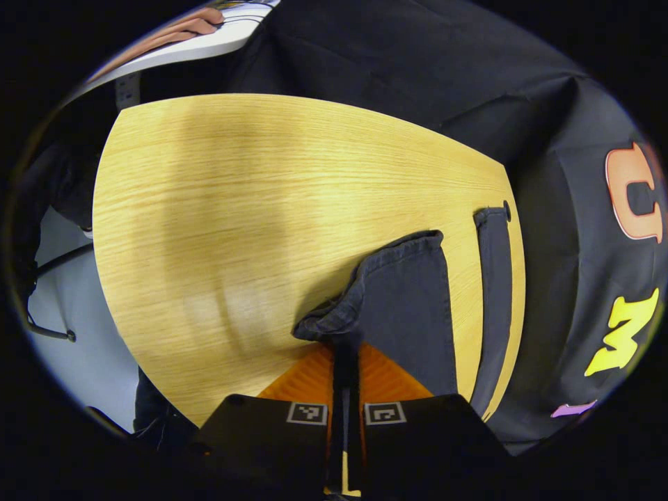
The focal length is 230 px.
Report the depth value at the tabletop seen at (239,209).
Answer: 117 millimetres
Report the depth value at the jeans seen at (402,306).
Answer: 167 millimetres
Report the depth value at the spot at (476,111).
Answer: 429 millimetres
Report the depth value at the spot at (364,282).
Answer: 147 millimetres
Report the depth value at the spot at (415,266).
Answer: 179 millimetres
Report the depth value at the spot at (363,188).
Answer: 165 millimetres
